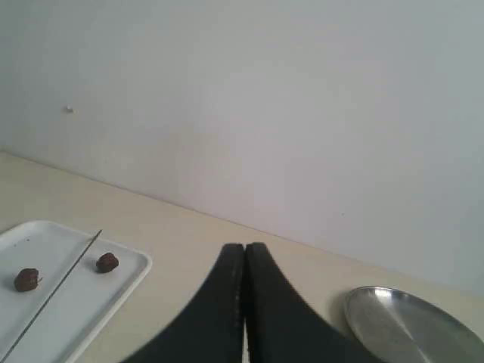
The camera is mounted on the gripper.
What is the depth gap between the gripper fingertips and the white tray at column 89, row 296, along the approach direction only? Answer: about 254 mm
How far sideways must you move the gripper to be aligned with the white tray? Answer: left by 172 mm
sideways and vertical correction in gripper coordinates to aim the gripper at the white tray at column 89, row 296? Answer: left by 172 mm / down by 216 mm
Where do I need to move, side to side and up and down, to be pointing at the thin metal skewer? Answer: left by 210 mm / down by 203 mm
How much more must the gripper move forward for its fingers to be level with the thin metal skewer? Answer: about 176 mm
